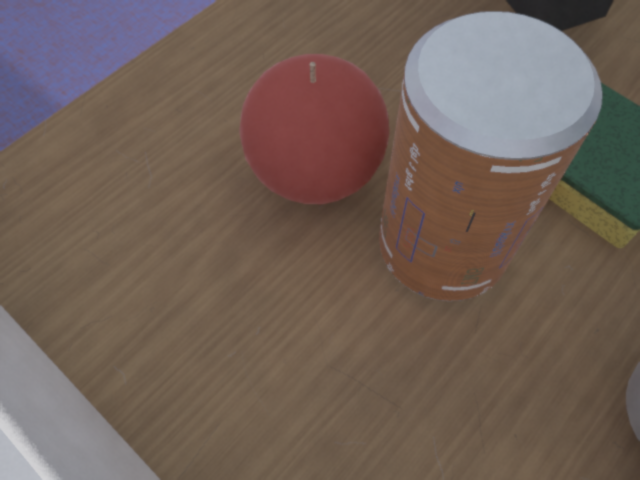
- How far into the scene is the can at <480, 148>, counting from the camera? I need it in millimeters.
- roughly 184 mm
- Camera-to-pixel <235, 153> range? I need it in millimeters.
- roughly 332 mm
- Find which of pixel <521, 39> and pixel <190, 402> lies farther from the camera.
- pixel <190, 402>
- Estimate how far from the lens pixel <577, 178> is. I need it in millimeters.
- roughly 291 mm
- Distance of pixel <71, 237> from the lens? I need it in millimeters.
- roughly 307 mm
- I want to know how far pixel <235, 153> is from the can at <480, 148>. I need it in millimeters.
- roughly 180 mm
- Pixel <566, 74> is it farther from camera than pixel <231, 132>?
- nope
